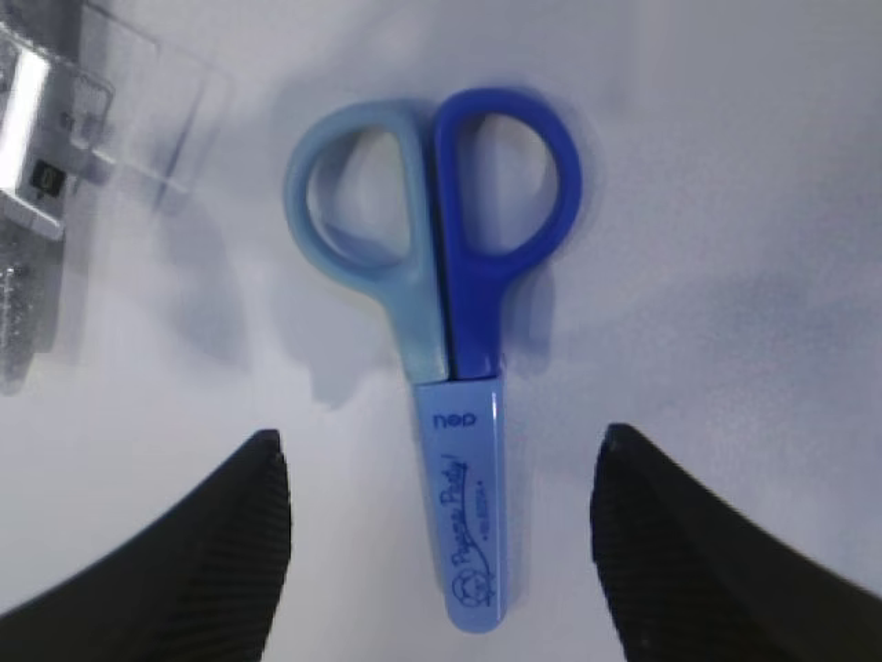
Input: offset fingertips→the scissors at [443, 295], gripper frame, all three axes
Use mm.
Output: 2mm to the right / 20mm up / 20mm forward
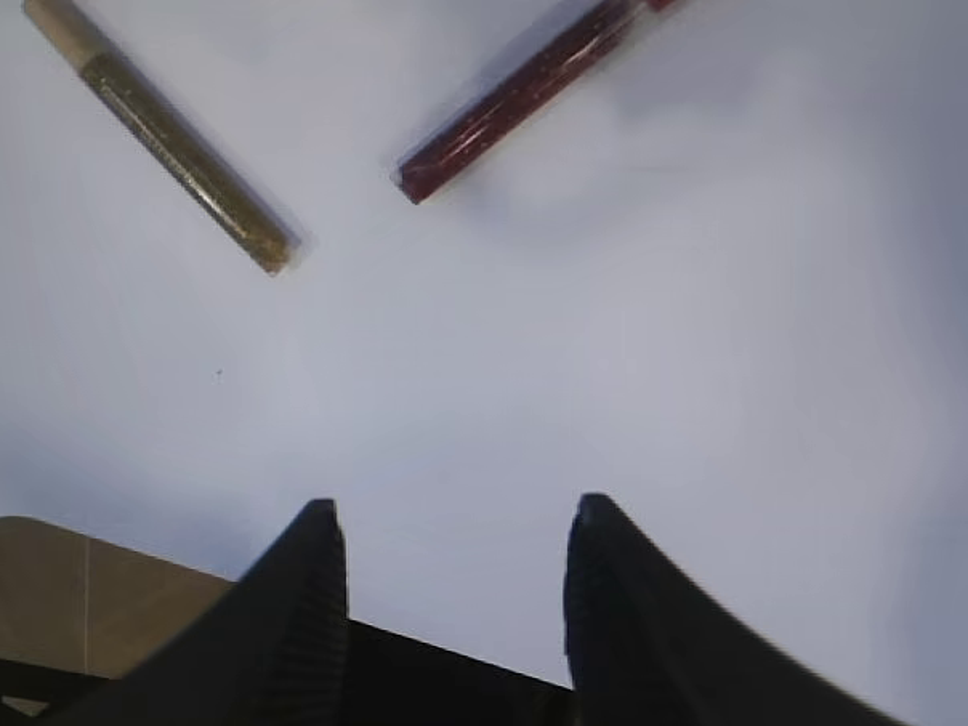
Input: offset fingertips→the gold glitter glue tube at [119, 84], gripper frame, all three axes
Use mm.
Output: 115mm to the left / 44mm up / 202mm forward
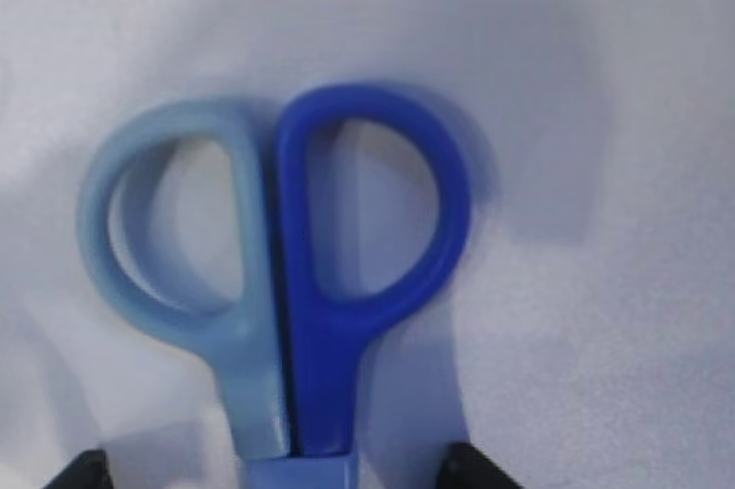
Input: offset fingertips→the scissors at [282, 350], gripper frame, all three axes
Use mm.
Output: 2mm to the right / 24mm up / 4mm back
